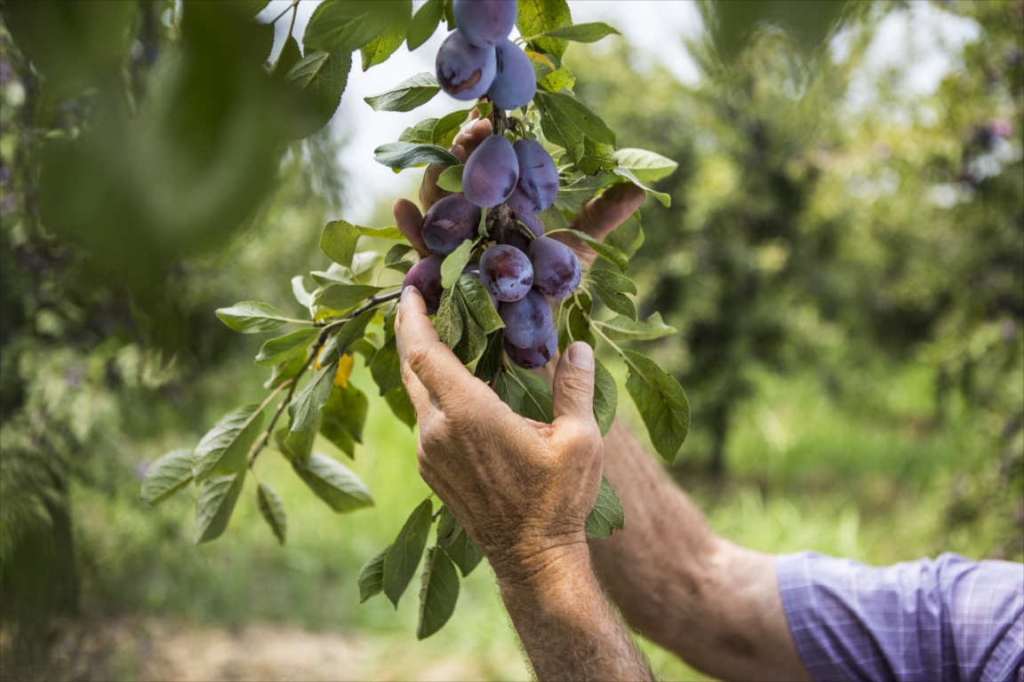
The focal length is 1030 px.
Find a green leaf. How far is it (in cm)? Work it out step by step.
Location: (406, 551)
Edge pixels: (388, 598), (428, 498)
Apparent span = sqrt((428 - 388)^2 + (598 - 498)^2) = 108 px
Real span ≈ 7.8 cm
Distance from the camera = focal length * real span / apparent span = 1030 * 7.8 / 108 = 74.4 cm
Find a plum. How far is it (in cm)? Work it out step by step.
Location: (533, 178)
Edge pixels: (533, 214), (534, 140)
Apparent span = sqrt((534 - 533)^2 + (214 - 140)^2) = 74 px
Real span ≈ 4.6 cm
Distance from the camera = focal length * real span / apparent span = 1030 * 4.6 / 74 = 64.0 cm
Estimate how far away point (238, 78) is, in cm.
38.4
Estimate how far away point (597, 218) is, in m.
0.86
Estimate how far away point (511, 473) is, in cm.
68.4
